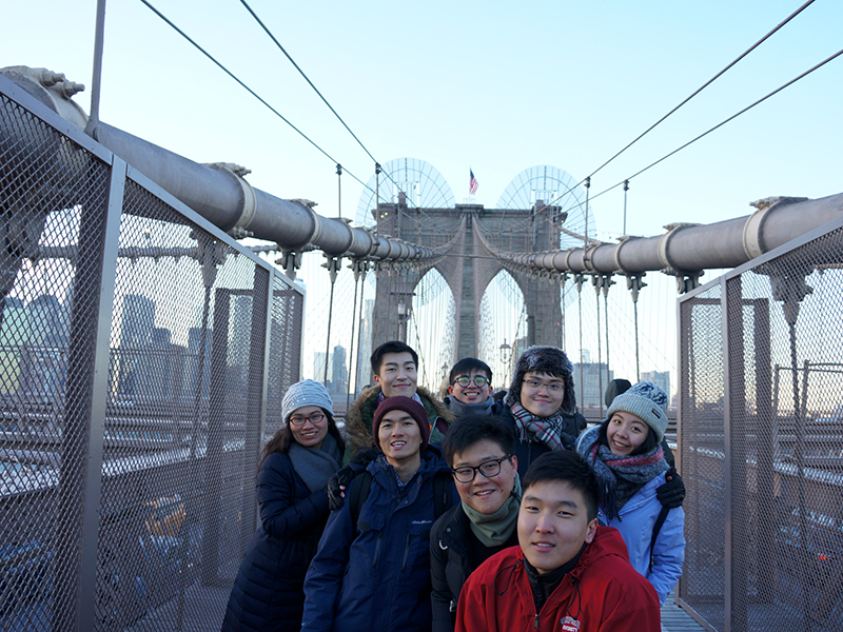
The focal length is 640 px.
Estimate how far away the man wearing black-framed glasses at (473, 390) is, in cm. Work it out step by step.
Endpoints: (472, 357), (472, 414)
True span ~ 25.0 cm
Span in the image = 414 - 357 = 57 px
Depth = focal length * true span / span in the image = 640 * 25.0 / 57 = 280.7 cm
